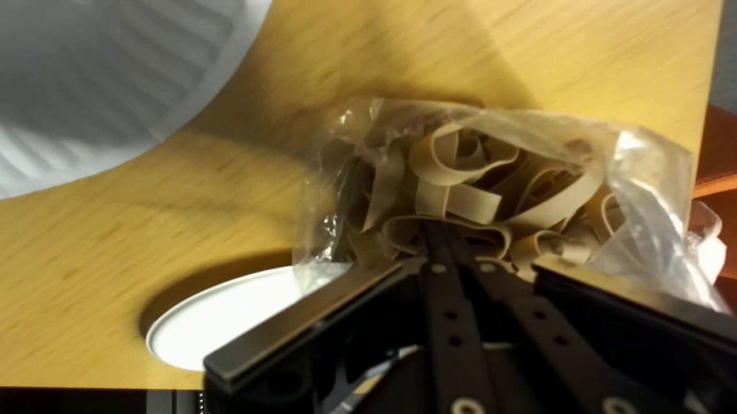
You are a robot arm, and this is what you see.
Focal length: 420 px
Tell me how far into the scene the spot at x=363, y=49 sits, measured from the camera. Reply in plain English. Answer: The camera is separated from the spot at x=363, y=49 by 145 mm.
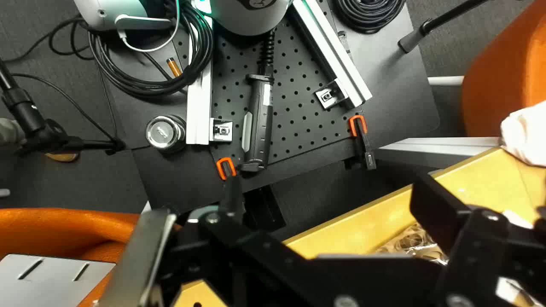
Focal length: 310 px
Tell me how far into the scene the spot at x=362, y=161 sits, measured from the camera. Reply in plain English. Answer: The camera is separated from the spot at x=362, y=161 by 631 mm.
